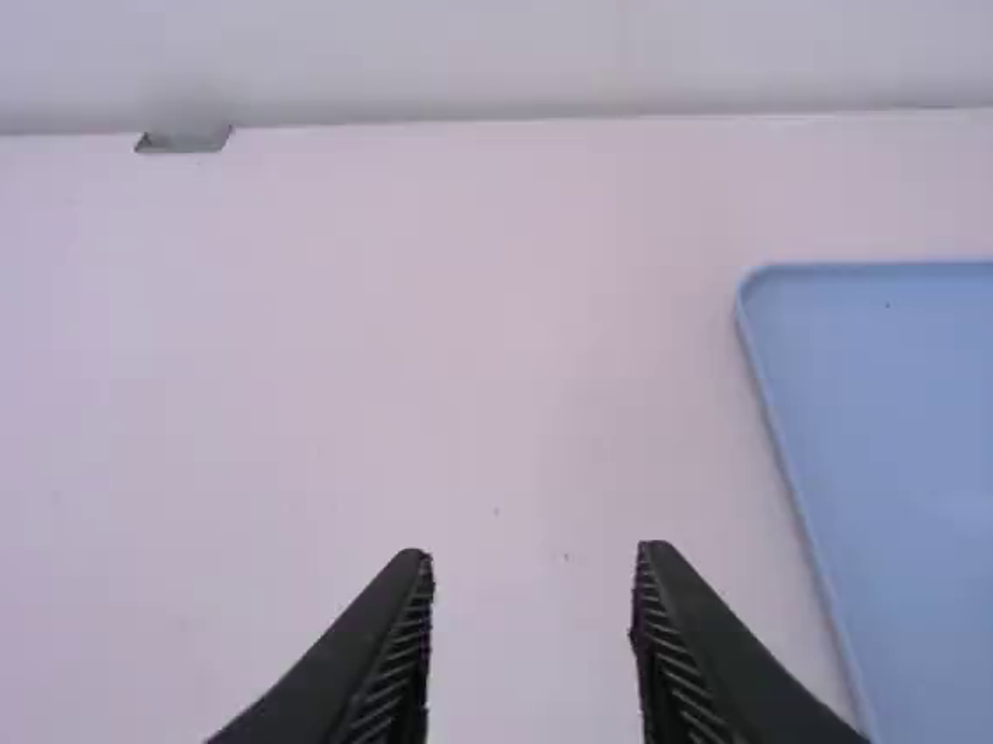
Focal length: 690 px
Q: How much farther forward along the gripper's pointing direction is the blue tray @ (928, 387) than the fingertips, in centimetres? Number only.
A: 22.5
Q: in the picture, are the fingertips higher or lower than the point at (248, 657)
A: higher
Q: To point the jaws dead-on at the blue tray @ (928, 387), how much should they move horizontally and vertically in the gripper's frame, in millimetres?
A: 194 to the right, then 102 down
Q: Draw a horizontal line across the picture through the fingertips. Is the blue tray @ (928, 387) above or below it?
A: above
